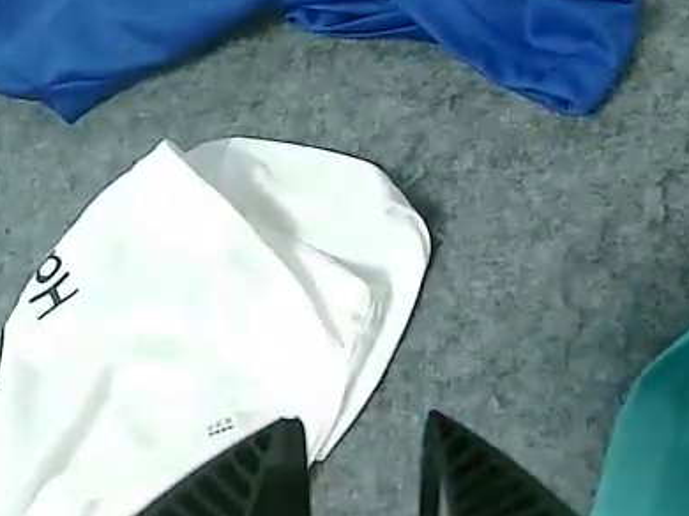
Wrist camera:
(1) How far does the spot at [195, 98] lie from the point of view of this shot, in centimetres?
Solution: 36.0cm
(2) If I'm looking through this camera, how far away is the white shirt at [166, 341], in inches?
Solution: 11.5in
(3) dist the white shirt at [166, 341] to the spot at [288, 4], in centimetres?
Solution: 15.0cm
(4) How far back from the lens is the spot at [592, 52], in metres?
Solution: 0.282m
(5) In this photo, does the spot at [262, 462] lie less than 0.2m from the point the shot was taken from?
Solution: yes
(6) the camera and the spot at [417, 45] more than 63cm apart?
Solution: no
